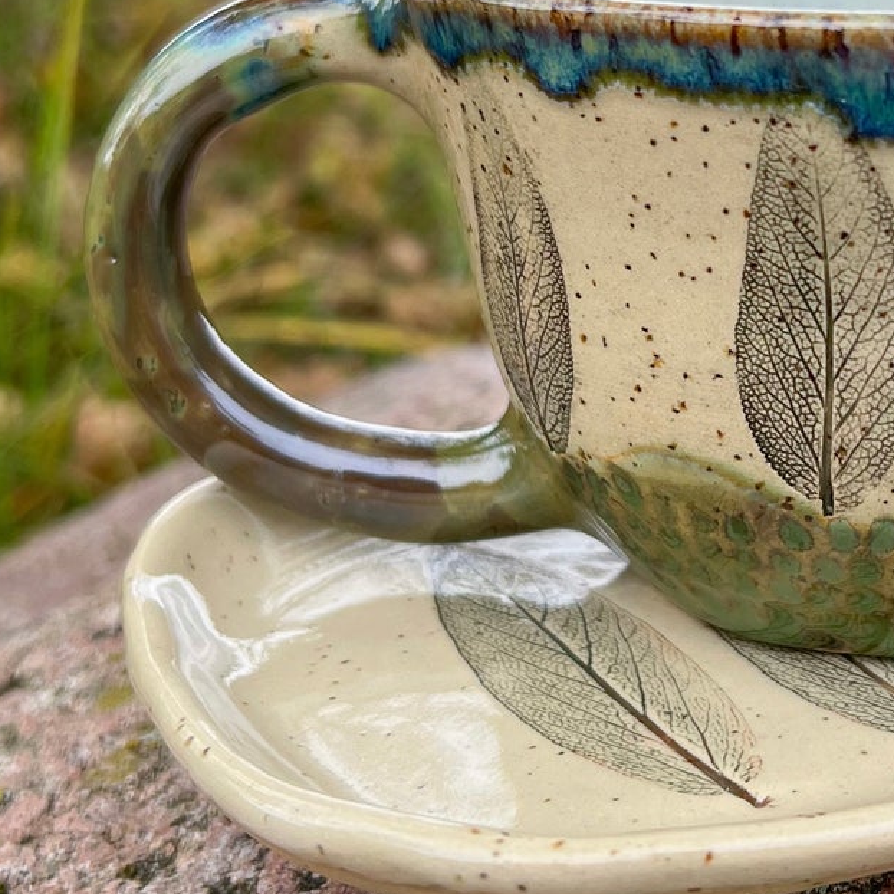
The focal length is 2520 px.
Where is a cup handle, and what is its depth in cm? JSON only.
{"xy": [187, 334], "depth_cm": 26.8}
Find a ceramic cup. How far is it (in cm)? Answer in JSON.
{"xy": [795, 243], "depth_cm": 23.0}
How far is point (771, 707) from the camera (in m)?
0.245
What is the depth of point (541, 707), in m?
0.247
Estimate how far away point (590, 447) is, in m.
0.252
